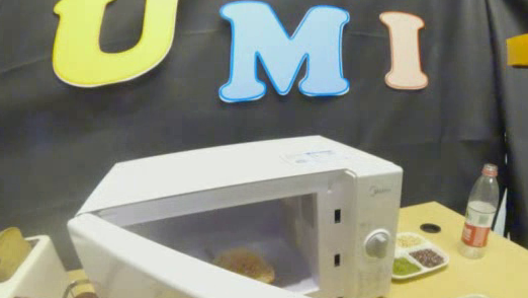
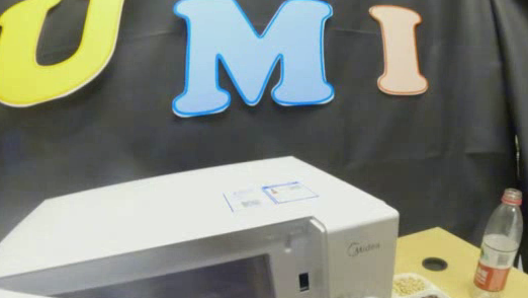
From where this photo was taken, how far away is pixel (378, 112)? Depth: 30.5 in.
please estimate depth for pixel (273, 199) Around 13.0 in.
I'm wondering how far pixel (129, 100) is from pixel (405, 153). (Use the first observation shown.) Close to 32.2 in.
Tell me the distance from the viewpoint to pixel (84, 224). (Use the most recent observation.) About 11.9 in from the camera.
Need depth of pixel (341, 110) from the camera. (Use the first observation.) 35.2 in, roughly.
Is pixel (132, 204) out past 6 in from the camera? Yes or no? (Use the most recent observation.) yes
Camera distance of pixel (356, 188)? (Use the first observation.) Close to 16.3 in.
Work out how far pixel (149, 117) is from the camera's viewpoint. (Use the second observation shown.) About 25.0 in from the camera.
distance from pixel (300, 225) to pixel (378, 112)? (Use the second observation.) Estimated: 23.3 in.
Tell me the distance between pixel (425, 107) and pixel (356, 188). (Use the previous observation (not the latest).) 28.3 in or so.
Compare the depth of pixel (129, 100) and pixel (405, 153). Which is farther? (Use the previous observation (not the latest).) pixel (405, 153)
